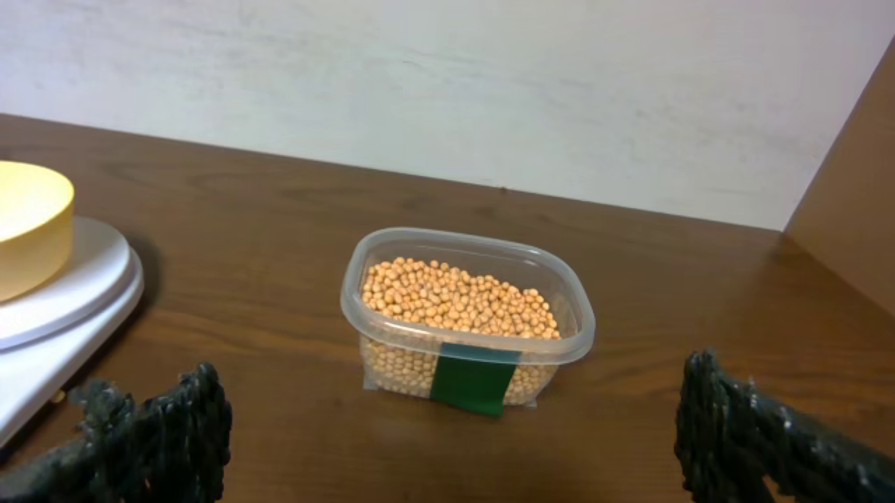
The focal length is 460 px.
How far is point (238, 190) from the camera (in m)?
0.502
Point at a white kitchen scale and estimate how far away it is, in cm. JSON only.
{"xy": [60, 320], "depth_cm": 26.3}
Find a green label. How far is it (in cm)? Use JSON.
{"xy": [470, 383], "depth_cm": 27.6}
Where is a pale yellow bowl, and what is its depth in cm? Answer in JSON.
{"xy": [35, 189], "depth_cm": 29.6}
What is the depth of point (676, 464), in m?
0.284
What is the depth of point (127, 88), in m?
0.549
